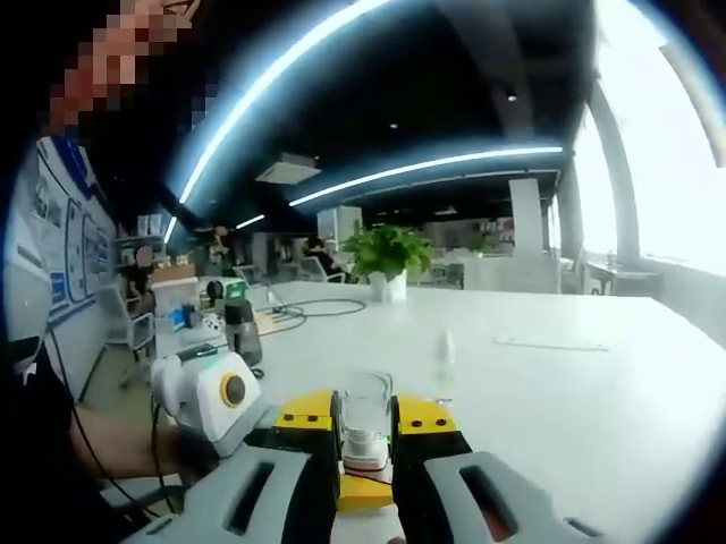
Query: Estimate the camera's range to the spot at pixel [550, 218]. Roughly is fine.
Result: The camera is 4.2 meters from the spot at pixel [550, 218].
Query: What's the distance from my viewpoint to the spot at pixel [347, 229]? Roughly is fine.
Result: It's about 5.6 meters away.
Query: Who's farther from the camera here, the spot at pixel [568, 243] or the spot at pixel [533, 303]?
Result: That would be the spot at pixel [568, 243].
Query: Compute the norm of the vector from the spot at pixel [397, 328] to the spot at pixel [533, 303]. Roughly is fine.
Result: 0.6 meters
